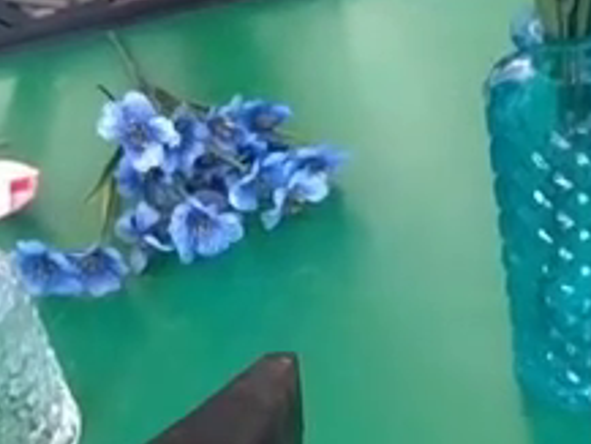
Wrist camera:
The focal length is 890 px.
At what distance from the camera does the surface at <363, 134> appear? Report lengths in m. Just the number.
0.489
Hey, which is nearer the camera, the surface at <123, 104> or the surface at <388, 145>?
surface at <123, 104>
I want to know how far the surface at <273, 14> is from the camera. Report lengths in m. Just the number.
0.659
